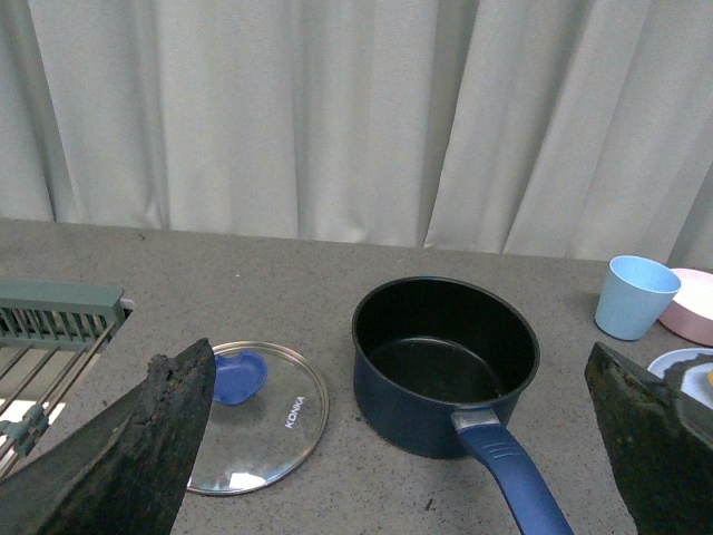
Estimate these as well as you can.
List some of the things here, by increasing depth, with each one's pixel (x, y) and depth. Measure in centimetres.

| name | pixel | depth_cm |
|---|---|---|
| glass pot lid | [252, 445] | 39.1 |
| white plate | [696, 385] | 47.8 |
| dark blue saucepan | [442, 366] | 48.5 |
| light blue cup | [636, 291] | 50.4 |
| pink bowl | [690, 314] | 53.2 |
| green dish rack | [55, 319] | 57.2 |

